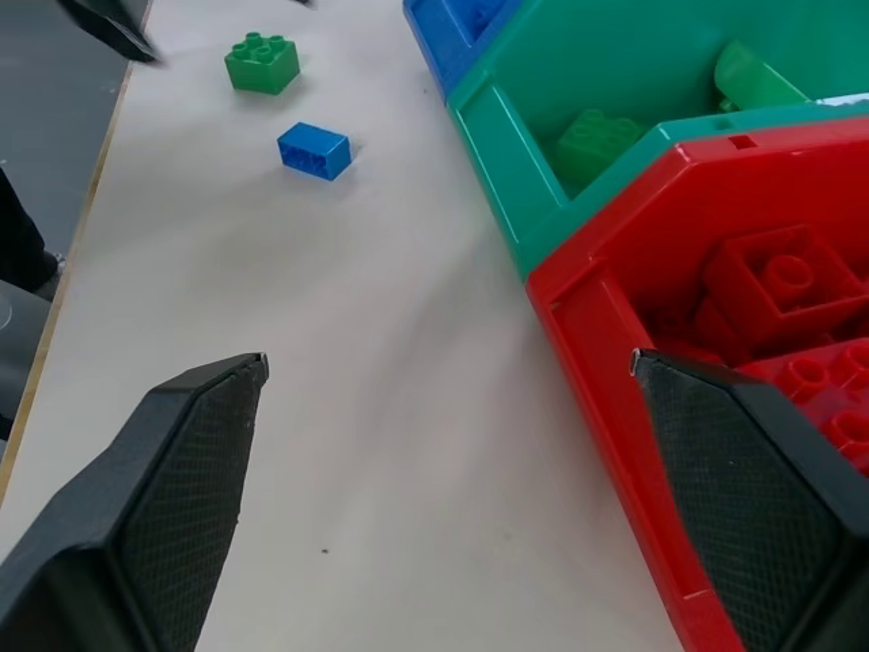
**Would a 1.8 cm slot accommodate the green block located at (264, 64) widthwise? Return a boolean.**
False

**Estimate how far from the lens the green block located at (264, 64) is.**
30.8 cm

